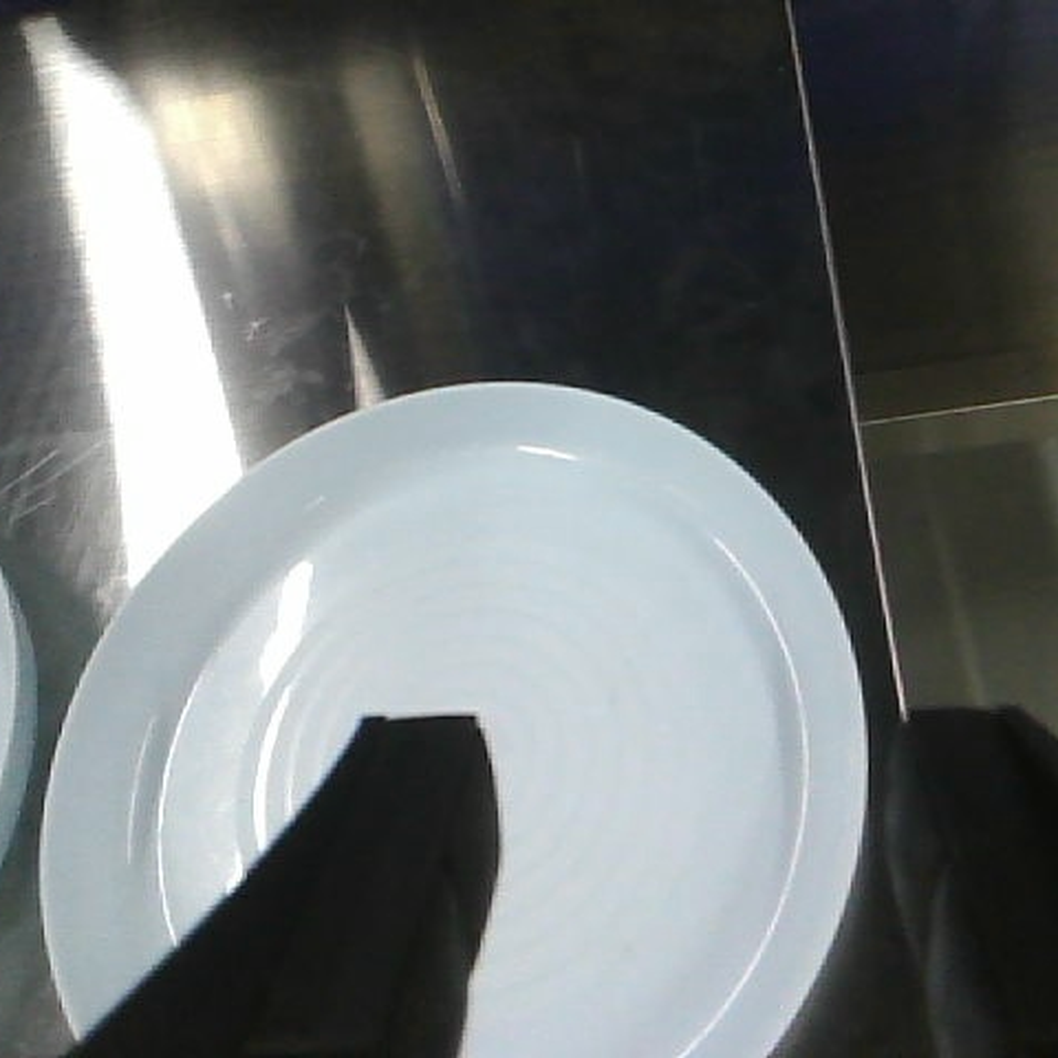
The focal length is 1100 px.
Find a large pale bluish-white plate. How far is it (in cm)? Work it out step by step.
Location: (536, 560)
Opposite edges: (79, 692), (862, 745)
Span in the image = √((862 − 79)² + (745 − 692)²) = 785 px
True span ≈ 18.3 cm
Distance = focal length × true span ÷ span in the image = 1100 × 18.3 ÷ 785 = 25.6 cm
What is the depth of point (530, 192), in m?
0.35
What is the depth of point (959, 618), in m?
1.10
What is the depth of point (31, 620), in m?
0.30
